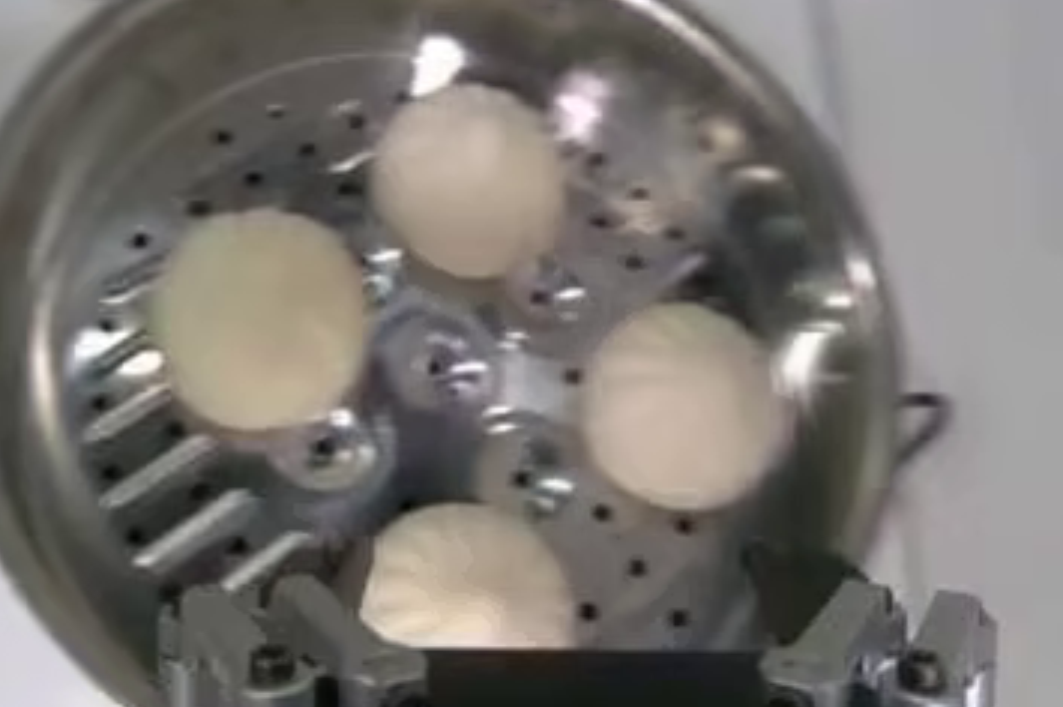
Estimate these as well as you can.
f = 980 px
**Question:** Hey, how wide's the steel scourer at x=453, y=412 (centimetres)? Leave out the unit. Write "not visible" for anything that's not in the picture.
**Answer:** not visible

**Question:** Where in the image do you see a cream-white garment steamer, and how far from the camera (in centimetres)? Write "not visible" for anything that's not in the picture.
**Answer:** not visible

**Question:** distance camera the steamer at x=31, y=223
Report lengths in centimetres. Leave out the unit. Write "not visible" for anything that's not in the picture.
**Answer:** 31.6

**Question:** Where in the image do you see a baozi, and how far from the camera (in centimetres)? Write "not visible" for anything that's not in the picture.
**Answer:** x=468, y=178, 36.3cm

